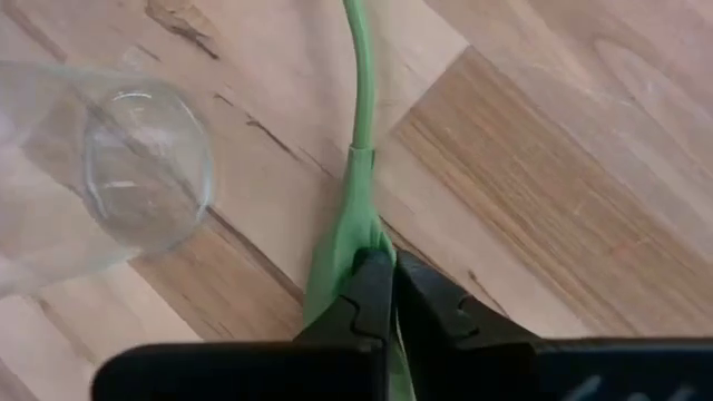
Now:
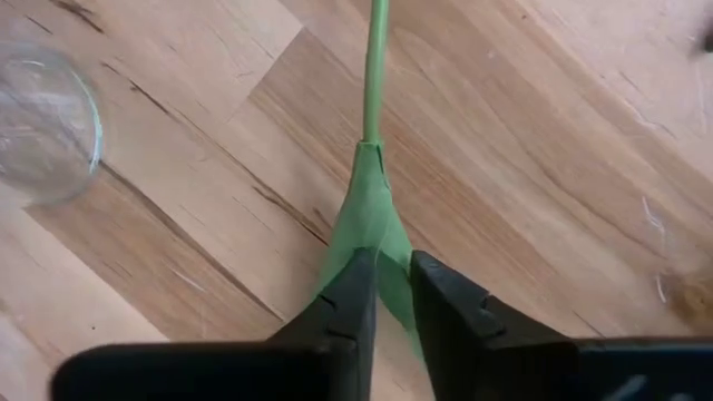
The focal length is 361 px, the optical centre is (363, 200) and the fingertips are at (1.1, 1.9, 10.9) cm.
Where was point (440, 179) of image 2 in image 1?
[648, 239]
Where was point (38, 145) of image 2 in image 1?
[141, 189]
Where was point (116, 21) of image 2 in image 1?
[232, 46]
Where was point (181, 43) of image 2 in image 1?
[309, 68]
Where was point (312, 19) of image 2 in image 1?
[482, 35]
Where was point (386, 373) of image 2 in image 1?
out of view
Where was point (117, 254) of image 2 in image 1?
[218, 313]
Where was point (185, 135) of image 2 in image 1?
[306, 176]
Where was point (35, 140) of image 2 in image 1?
[137, 184]
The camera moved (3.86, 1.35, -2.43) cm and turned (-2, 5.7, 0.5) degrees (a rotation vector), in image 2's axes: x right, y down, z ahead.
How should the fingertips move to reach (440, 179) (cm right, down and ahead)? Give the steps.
Match in image 1: (648, 239)
Lens distortion: small
Corrected for the turn = (648, 239) rotated by (2, -5.7, -0.5) degrees = (593, 222)
Parallax in x = 593 - 440 = 153 px
Pixels from centre = 593 - 363 = 230 px
Depth = (focal length * move right - pixels from centre * move ahead) / parallax = (361 * 3.86 - 230 * (-2.43)) / 153 = (1393.46 - (-558.9)) / 153 = 1952.36 / 153 = 12.8 cm
Right of the camera = (x - centre x) * depth / focal length = (440 - 363) * 12.8 / 361 = 2.7 cm
Down from the camera = (y - centre y) * depth / focal length = (179 - 200) * 12.8 / 361 = -0.7 cm
From the fingertips = (right, down, depth) - fingertips = (2.7, -0.7, 12.8) - (1.1, 1.9, 10.9) = (1.6, -2.6, 1.9) cm
Would closing now pinch that exact spot? no
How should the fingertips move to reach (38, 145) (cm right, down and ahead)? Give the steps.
Match in image 1: (141, 189)
Lens distortion: small
Corrected for the turn = (141, 189) rotated by (2, -5.7, -0.5) degrees = (88, 177)
Parallax in x = 88 - 38 = 50 px
Pixels from centre = 88 - 363 = -275 px
Depth = (focal length * move right - pixels from centre * move ahead) / parallax = (361 * 3.86 - (-275) * (-2.43)) / 50 = (1393.46 - 668.25) / 50 = 725.21 / 50 = 14.5 cm
Right of the camera ≈ -13.3 cm
Down from the camera ≈ -2.2 cm
From the fingertips = (right, down, depth) - fingertips = (-13.3, -2.2, 14.5) - (1.1, 1.9, 10.9) = (-14.4, -4.1, 3.6) cm
Would closing now pinch that exact spot? no
